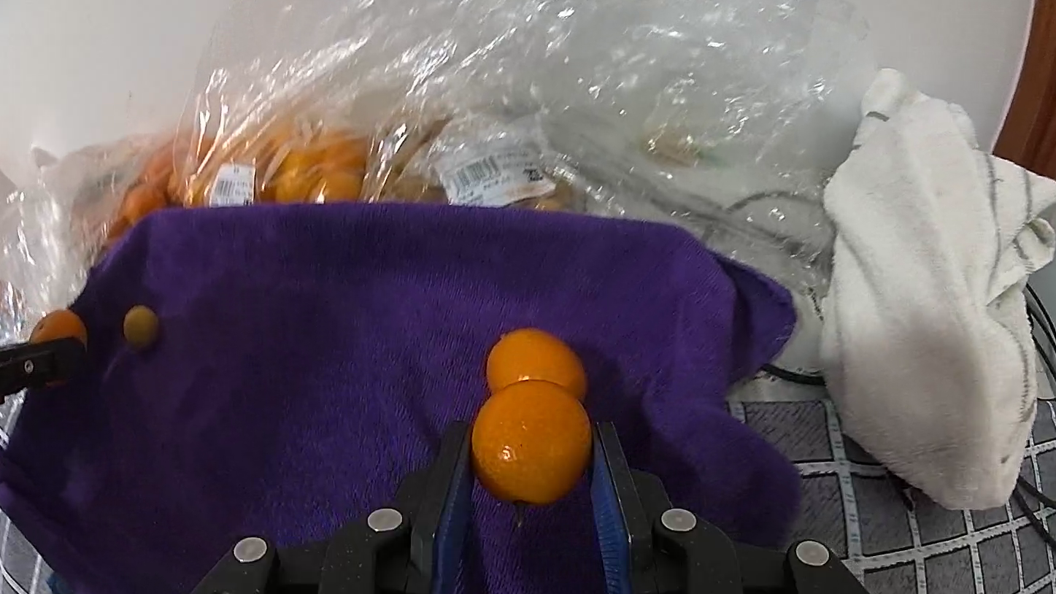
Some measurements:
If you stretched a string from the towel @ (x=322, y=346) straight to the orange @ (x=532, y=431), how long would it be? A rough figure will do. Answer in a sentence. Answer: Measured point to point, the towel @ (x=322, y=346) and the orange @ (x=532, y=431) are 12 centimetres apart.
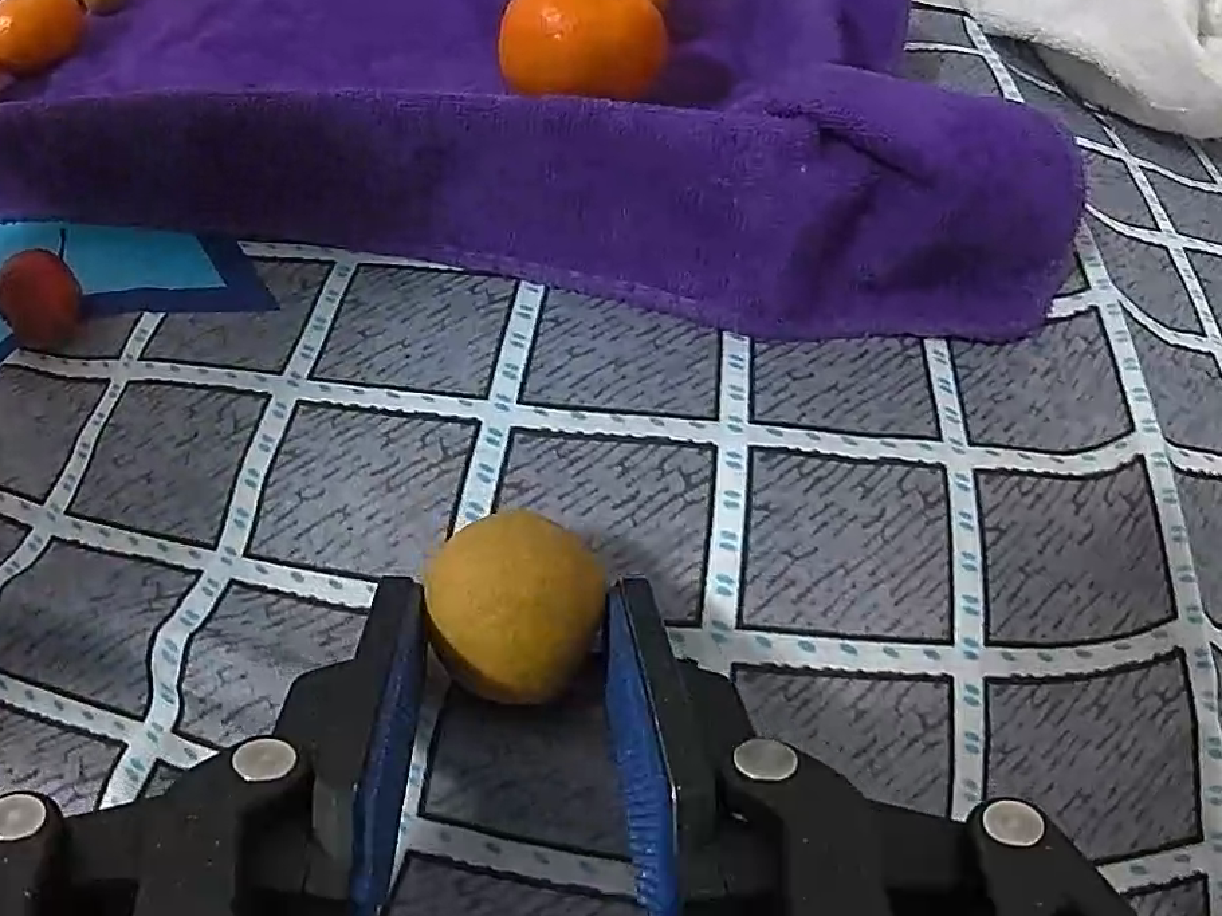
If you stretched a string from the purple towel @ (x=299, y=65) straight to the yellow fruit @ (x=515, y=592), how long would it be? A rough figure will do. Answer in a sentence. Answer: Measured point to point, the purple towel @ (x=299, y=65) and the yellow fruit @ (x=515, y=592) are 20 centimetres apart.
